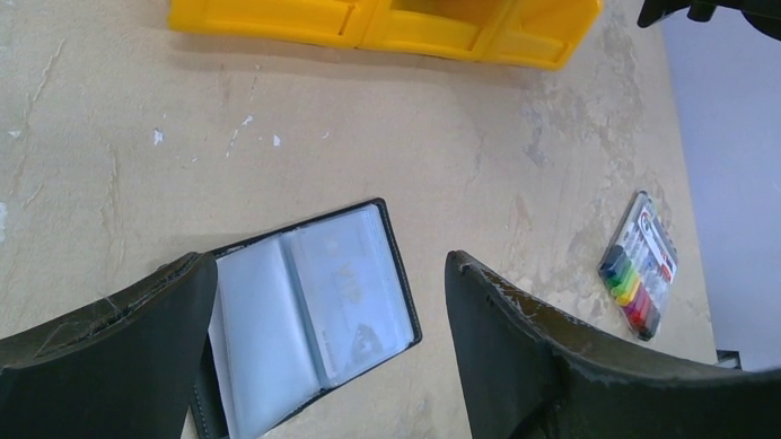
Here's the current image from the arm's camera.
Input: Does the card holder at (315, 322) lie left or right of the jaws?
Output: Left, that's it.
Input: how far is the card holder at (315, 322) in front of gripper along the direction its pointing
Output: Roughly 49 mm ahead of the tips.
